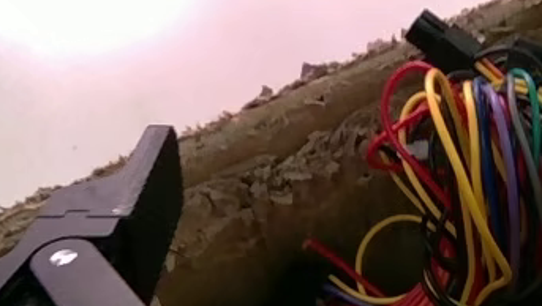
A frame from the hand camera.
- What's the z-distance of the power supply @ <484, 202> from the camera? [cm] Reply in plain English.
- The depth of the power supply @ <484, 202> is 15.2 cm.
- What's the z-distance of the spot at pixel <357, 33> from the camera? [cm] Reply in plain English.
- The depth of the spot at pixel <357, 33> is 58.9 cm.
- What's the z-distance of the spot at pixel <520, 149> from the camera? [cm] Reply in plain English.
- The depth of the spot at pixel <520, 149> is 14.8 cm.
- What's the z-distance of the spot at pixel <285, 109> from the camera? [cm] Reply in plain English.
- The depth of the spot at pixel <285, 109> is 19.1 cm.
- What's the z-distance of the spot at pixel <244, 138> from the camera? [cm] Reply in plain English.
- The depth of the spot at pixel <244, 138> is 19.1 cm.
